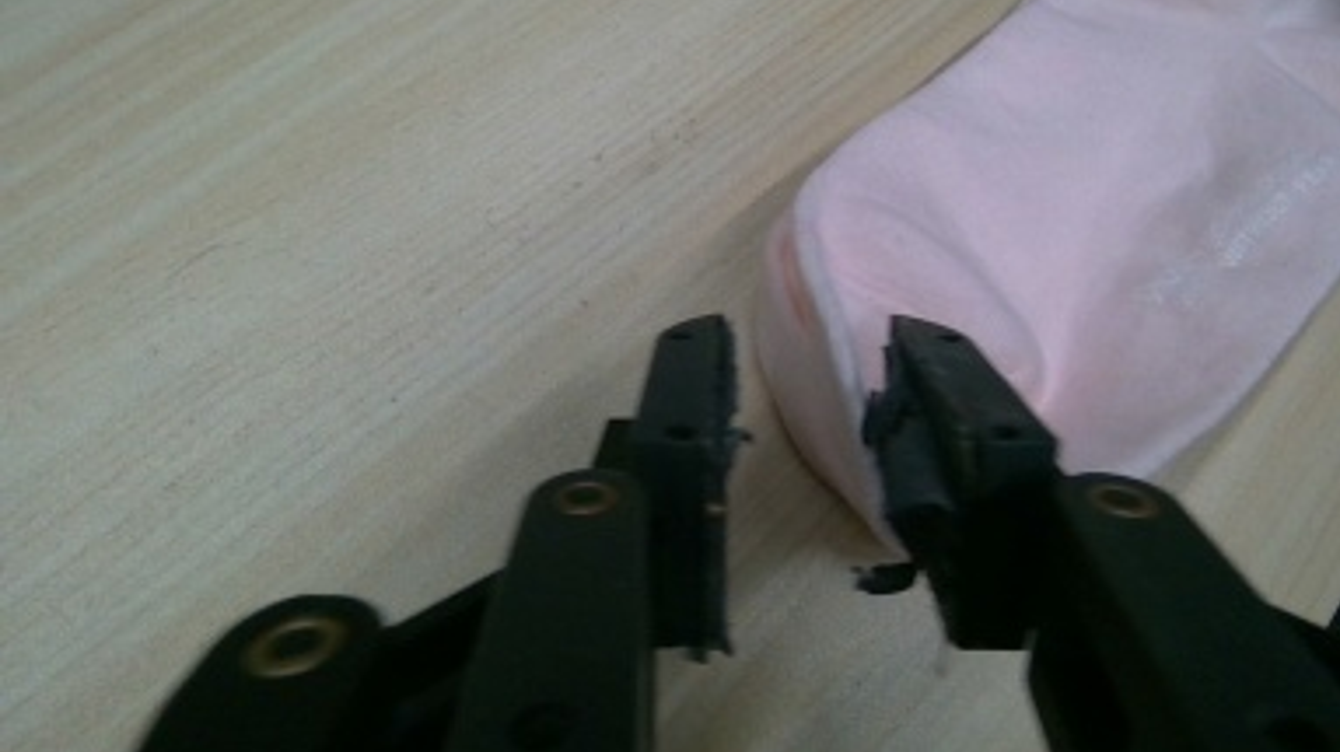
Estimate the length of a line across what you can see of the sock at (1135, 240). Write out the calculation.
Real size ~ 8.3 cm
Opposite edges: (970, 51), (1258, 381)
Apparent size = sqrt((1258 - 970)**2 + (381 - 51)**2) = 438 px
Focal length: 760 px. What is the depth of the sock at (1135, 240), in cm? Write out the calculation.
Depth = focal length * real size / apparent size = 760 * 8.3 / 438 = 14.4 cm
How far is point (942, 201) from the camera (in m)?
0.128
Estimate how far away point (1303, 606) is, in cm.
13.9
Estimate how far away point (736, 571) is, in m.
0.123
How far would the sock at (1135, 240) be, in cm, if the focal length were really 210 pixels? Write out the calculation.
Depth = focal length * real size / apparent size = 210 * 8.3 / 438 = 4.0 cm
